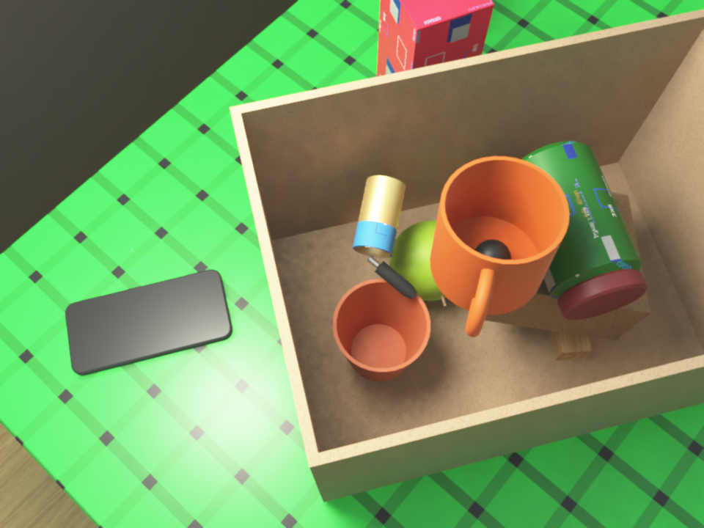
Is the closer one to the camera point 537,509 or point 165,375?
point 537,509

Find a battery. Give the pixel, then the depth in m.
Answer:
[379, 216], 0.591 m

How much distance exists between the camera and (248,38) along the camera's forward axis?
4.312ft

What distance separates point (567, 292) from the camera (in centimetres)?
54.6

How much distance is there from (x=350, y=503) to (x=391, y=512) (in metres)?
0.04

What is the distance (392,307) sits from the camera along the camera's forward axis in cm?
65.5

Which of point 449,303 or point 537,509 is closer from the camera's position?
point 537,509

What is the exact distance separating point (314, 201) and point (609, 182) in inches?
12.15

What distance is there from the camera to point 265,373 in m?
0.68

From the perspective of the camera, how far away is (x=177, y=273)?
0.71 m

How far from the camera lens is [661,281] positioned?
708 mm

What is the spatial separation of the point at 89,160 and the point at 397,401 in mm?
759

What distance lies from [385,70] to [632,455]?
1.370ft

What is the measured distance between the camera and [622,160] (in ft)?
2.46

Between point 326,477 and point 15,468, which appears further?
point 15,468

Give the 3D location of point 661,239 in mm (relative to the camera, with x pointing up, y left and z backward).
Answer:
(24, -300, -709)

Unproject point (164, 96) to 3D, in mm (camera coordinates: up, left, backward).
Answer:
(282, 315, -1232)

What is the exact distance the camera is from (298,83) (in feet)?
2.64

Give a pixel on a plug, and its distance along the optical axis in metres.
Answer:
(393, 278), 0.607 metres
